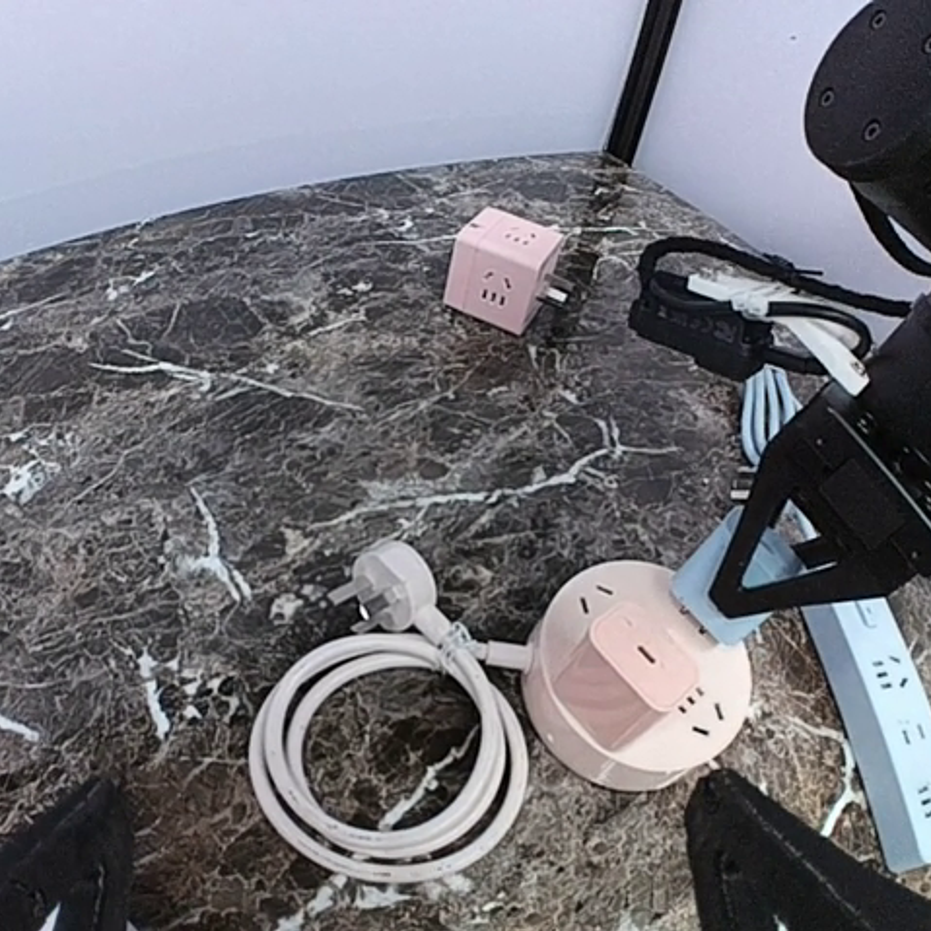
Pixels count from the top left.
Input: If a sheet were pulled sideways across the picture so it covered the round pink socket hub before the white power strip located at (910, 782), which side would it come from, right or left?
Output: Left.
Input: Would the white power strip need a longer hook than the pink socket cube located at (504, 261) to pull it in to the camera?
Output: No.
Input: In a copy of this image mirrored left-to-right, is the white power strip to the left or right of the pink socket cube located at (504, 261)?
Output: Left.
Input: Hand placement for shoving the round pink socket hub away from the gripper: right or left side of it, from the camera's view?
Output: Left.
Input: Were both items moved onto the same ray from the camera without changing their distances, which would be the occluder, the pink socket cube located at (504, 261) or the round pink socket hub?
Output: The round pink socket hub.
